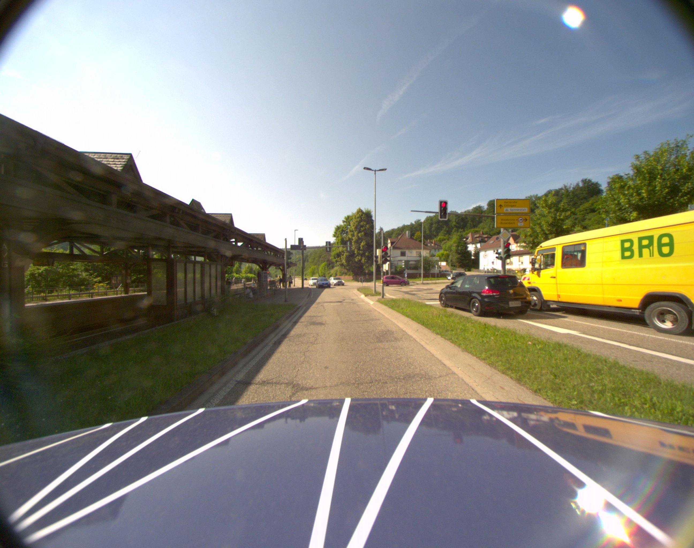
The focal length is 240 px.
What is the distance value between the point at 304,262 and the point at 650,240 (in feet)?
93.7

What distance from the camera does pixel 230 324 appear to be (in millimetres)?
7966

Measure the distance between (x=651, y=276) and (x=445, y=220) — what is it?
11.2 meters

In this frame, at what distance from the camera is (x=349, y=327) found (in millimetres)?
7925

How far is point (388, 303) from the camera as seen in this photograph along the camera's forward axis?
12033mm

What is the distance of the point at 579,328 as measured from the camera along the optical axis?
6918 millimetres

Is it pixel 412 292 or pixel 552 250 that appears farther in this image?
pixel 412 292

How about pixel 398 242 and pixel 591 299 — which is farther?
pixel 398 242

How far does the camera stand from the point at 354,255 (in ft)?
187

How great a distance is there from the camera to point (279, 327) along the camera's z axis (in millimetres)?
7802

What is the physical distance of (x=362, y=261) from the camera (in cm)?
5402

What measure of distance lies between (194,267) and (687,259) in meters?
14.1

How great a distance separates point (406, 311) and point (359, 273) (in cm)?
4969

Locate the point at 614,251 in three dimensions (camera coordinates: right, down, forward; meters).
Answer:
(7.22, -0.69, 6.61)

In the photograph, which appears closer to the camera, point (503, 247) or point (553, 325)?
point (553, 325)

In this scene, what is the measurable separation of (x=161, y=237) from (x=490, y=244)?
246 ft

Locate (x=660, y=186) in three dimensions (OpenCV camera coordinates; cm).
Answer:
(1648, -476, 1286)

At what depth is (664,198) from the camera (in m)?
13.0

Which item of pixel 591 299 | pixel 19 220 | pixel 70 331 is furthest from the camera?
pixel 70 331

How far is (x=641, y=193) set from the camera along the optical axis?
13.0 meters

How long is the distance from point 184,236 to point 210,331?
3469 mm

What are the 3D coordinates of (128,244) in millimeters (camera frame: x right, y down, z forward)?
(-6927, -1015, 7662)

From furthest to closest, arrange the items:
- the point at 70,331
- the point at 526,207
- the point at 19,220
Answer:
the point at 526,207, the point at 70,331, the point at 19,220
